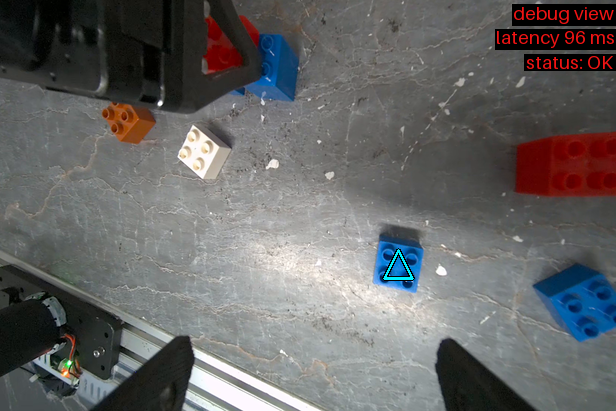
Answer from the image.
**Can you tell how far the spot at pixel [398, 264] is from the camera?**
0.183 m.

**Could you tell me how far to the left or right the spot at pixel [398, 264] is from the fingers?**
0.057 m to the right.

